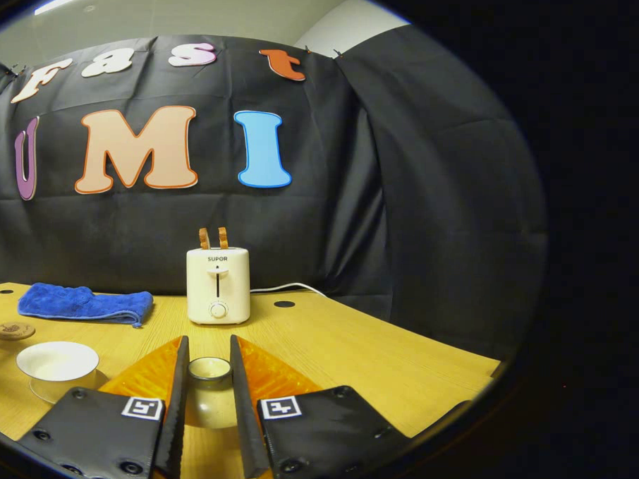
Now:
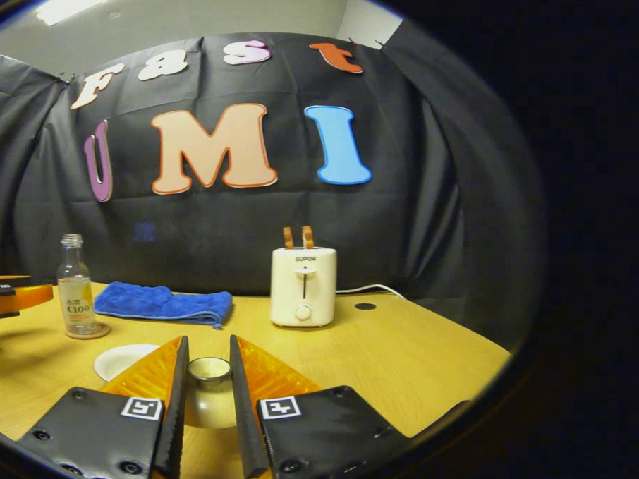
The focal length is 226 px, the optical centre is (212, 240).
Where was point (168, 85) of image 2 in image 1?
[107, 83]
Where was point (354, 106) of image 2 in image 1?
[284, 113]
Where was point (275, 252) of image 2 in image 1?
[189, 253]
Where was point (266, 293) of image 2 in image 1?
[182, 292]
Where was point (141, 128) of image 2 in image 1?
[71, 125]
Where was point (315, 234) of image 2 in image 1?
[231, 235]
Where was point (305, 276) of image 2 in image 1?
[217, 276]
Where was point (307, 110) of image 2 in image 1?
[237, 115]
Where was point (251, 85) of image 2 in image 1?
[187, 87]
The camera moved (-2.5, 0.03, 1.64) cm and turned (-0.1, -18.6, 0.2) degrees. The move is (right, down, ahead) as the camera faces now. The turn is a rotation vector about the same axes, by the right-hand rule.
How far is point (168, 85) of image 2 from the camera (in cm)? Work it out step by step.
Match in image 1: (107, 83)
Lens distortion: too large to triangulate
Depth by eye ≈ 67.8 cm
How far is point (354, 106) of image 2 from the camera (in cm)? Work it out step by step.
Match in image 1: (284, 113)
Lens distortion: too large to triangulate
Depth by eye ≈ 52.7 cm
